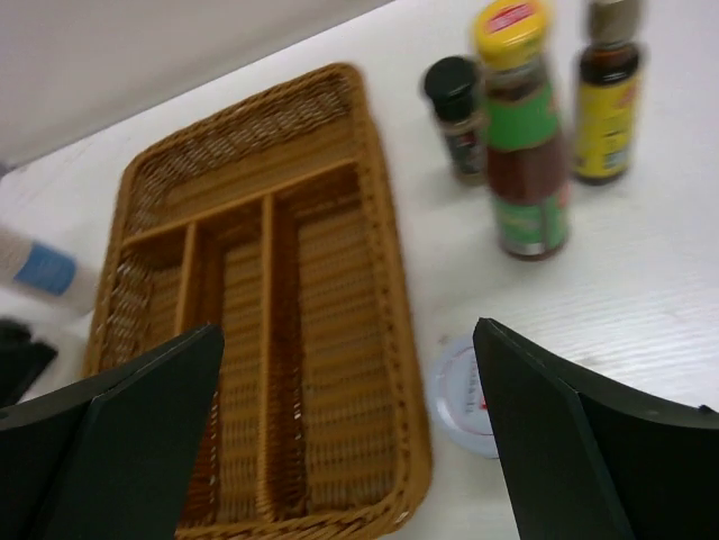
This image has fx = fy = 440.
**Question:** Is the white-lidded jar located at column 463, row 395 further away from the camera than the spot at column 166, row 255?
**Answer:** no

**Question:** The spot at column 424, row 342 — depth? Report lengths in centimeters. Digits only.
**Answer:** 33.9

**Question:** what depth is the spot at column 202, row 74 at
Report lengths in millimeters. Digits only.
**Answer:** 630

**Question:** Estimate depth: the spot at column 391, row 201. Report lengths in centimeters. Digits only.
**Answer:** 35.4

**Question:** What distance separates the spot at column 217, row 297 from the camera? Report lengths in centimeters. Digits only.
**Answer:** 41.6

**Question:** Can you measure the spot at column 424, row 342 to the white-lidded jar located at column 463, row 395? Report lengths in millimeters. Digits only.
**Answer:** 117

